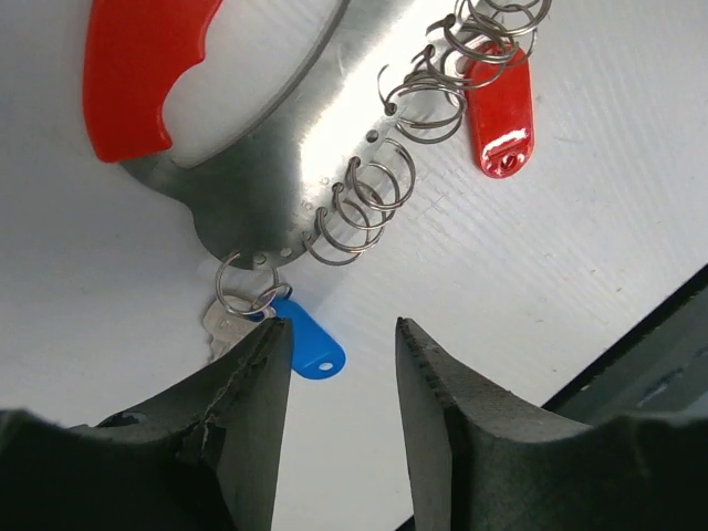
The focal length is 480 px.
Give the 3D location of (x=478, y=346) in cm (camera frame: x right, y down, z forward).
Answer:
(6.2, 4.0, 23.8)

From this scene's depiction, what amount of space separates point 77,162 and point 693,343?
36.8cm

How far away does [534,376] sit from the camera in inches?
10.72

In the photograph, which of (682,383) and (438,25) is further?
(682,383)

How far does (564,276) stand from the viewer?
0.231 metres

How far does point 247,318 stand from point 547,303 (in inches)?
5.83

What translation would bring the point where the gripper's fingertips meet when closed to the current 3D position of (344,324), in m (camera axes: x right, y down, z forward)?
(0.000, 0.004, 0.048)

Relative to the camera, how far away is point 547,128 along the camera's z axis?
17.9 centimetres

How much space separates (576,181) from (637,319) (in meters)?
0.121

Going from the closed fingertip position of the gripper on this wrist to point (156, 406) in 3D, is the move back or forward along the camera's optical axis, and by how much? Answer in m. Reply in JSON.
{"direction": "back", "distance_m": 0.070}

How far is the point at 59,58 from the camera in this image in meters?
0.115

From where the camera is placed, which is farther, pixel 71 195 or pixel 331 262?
pixel 331 262

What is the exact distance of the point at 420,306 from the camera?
0.682 feet

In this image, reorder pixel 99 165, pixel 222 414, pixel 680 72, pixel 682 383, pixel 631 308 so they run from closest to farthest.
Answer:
pixel 222 414, pixel 99 165, pixel 680 72, pixel 631 308, pixel 682 383

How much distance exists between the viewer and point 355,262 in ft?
0.596

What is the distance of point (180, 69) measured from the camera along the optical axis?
0.410 ft

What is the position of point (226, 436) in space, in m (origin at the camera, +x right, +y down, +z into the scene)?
(-0.020, 0.026, 0.073)

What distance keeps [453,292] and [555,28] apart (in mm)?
106

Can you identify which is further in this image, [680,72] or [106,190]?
[680,72]

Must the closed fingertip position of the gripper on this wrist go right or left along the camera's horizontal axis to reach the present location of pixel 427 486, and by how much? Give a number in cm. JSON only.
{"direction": "right", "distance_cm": 1.8}

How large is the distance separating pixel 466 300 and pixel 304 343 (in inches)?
3.00

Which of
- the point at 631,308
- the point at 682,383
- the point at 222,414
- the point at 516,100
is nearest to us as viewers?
the point at 222,414

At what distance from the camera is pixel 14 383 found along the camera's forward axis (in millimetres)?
159

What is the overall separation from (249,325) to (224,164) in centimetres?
6.4

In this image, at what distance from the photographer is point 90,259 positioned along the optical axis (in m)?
0.144

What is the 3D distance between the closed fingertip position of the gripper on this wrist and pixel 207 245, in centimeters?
5.2

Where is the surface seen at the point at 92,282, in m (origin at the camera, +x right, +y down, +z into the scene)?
(-0.082, 0.005, 0.149)
